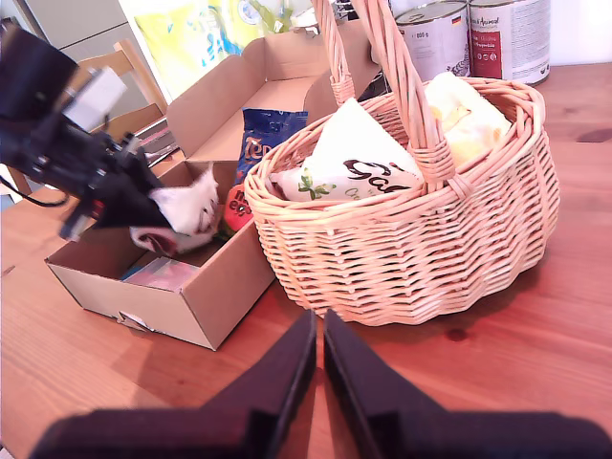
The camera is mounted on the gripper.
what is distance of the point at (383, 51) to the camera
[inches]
8.4 inches
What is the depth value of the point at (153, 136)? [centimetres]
89.5 centimetres
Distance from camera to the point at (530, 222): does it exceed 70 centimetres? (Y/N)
N
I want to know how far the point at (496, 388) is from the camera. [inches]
10.4 inches
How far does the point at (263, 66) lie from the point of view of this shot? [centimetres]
63.9 centimetres
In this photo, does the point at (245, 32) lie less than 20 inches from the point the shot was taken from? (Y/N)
N
